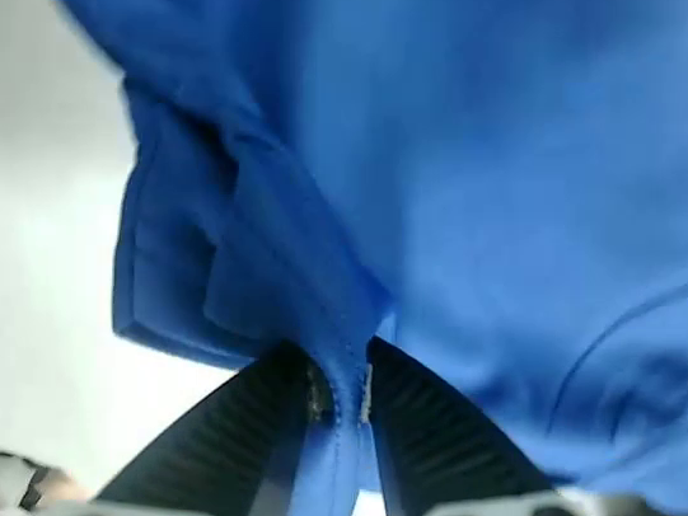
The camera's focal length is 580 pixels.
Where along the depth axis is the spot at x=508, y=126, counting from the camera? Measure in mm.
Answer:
127 mm.
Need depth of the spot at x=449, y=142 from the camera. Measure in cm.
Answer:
13.1 cm.
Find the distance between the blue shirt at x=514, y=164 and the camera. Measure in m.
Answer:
0.131 m.
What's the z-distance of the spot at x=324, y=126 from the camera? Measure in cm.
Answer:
13.1 cm.
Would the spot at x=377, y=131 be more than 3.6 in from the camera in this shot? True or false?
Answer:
True.
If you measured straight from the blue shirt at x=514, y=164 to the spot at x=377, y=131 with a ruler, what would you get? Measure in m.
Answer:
0.032 m.
